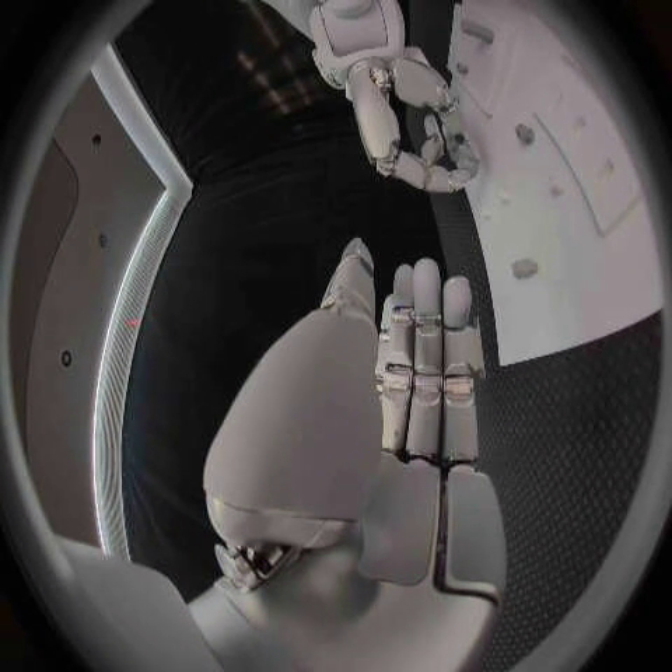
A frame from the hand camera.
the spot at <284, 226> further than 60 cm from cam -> yes
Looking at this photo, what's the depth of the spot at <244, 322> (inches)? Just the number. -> 29.9
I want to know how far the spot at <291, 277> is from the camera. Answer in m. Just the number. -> 0.778
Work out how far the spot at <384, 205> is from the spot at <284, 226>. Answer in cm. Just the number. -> 48.8
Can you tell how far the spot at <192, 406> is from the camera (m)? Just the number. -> 0.674
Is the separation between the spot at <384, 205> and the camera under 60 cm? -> no
